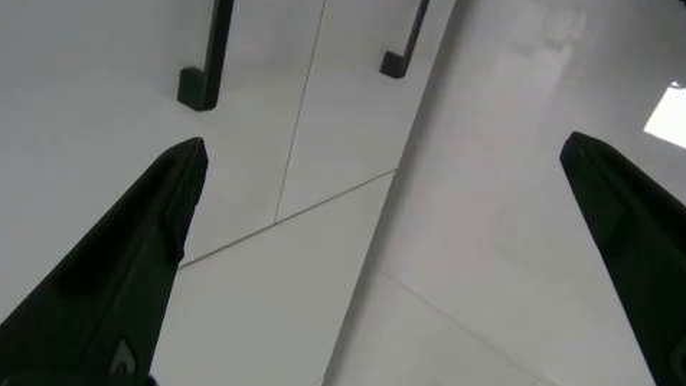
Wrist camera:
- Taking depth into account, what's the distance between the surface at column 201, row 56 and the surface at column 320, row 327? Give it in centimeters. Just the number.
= 39.2
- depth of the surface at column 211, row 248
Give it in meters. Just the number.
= 0.350
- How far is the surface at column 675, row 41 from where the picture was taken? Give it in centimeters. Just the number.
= 47.1
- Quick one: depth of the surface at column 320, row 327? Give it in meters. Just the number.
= 0.569
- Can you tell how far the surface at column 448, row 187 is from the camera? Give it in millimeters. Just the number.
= 674
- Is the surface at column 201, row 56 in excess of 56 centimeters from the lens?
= No
